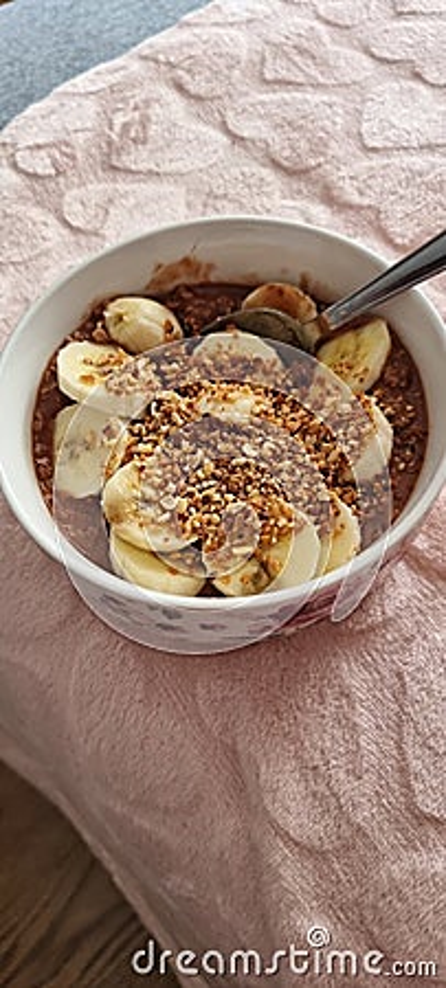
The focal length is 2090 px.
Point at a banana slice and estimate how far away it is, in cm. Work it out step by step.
Location: (277, 565)
Edge pixels: (225, 593), (319, 541)
Apparent span = √((319 - 225)² + (593 - 541)²) = 107 px
True span ≈ 3.3 cm
Distance = focal length · true span / apparent span = 2090 · 3.3 / 107 = 64.5 cm
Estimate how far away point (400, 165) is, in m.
0.78
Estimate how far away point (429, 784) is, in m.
0.65
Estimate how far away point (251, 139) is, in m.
0.79
